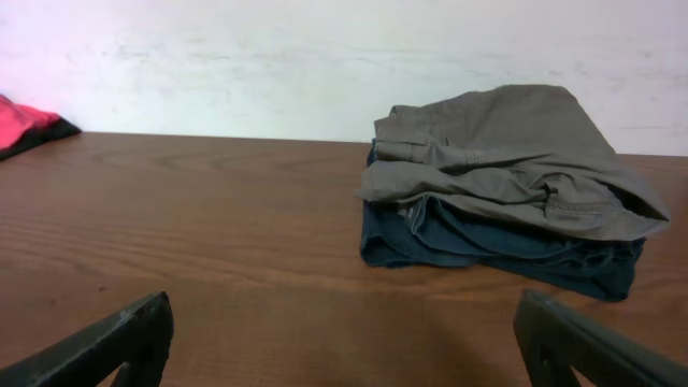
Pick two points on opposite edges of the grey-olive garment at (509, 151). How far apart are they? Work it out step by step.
Physical span ≈ 29.1 cm
Opposite edges: (376, 128), (636, 174)
Span in the image = sqrt((636 - 376)^2 + (174 - 128)^2) = 264 px
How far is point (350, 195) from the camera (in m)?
0.468
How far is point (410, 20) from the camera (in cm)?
51.1
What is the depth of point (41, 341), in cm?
27.4
